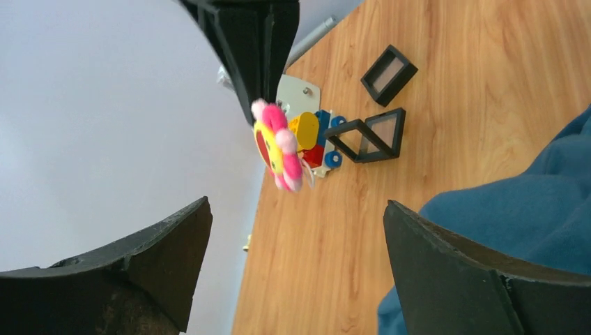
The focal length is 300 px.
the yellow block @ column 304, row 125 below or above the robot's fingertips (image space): above
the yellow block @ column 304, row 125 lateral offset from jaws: 0.6 cm to the right
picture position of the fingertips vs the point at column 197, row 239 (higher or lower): higher
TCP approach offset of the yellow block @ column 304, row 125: 27.2 cm
